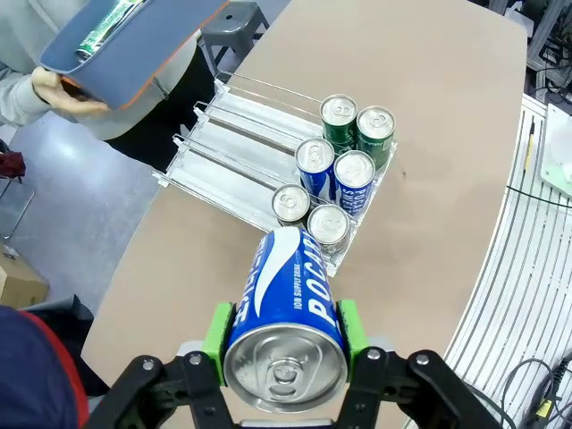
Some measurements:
| sensor-to-point 384,376 distance (millimetres) | 92 |
| depth at the rack at 237,134 (millimetres) | 599 |
| measured distance point 148,330 to the rack at 237,134 (millimetres) | 405 |
| point 54,119 or point 251,172 farther away | point 54,119 |
| point 315,340 z-depth (millimetres) | 110 |
| Distance (point 206,300, point 315,340) (millimetres) | 456 |
| point 364,398 distance from viewpoint (millimetres) | 83 |
